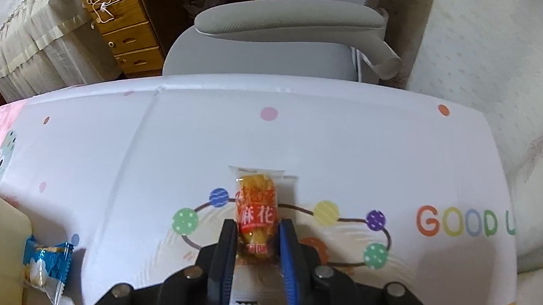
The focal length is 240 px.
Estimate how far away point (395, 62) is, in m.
0.332
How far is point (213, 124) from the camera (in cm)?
17.4
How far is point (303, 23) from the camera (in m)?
0.219
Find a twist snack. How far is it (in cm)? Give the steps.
Position in the image: (256, 215)
Endpoints: (236, 217), (277, 215)
Span in the image = √((277 − 236)² + (217 − 215)²) = 41 px
Physical span ≈ 2.1 cm
Distance from the camera = focal length × physical span ÷ span in the image = 240 × 2.1 ÷ 41 = 12.3 cm
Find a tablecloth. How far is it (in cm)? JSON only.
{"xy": [107, 168], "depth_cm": 16.7}
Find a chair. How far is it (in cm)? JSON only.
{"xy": [295, 27], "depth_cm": 22.1}
